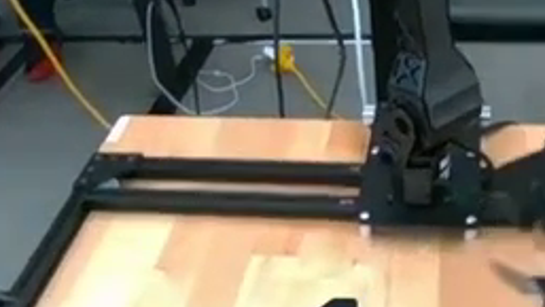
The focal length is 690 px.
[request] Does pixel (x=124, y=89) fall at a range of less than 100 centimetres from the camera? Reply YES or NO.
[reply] NO
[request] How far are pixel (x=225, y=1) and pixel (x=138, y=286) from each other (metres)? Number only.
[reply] 2.375
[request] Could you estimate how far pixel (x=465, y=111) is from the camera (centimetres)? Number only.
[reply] 62.9
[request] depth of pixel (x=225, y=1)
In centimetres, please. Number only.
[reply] 293.4
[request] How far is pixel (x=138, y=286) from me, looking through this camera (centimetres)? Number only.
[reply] 68.1
